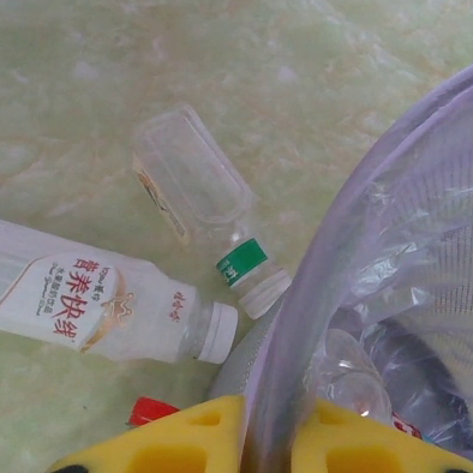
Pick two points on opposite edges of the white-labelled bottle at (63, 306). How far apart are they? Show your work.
Real span: about 6.2 cm
Endpoints: (54, 343), (80, 244)
Apparent span = sqrt((80 - 54)^2 + (343 - 244)^2) = 102 px
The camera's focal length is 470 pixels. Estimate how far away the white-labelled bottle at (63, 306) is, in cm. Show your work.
Depth = focal length * real span / apparent span = 470 * 6.2 / 102 = 28.6 cm
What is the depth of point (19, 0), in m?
0.408
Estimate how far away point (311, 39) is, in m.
0.478
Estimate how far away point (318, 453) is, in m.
0.067
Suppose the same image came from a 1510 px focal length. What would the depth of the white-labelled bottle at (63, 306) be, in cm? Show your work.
Depth = focal length * real span / apparent span = 1510 * 6.2 / 102 = 91.8 cm
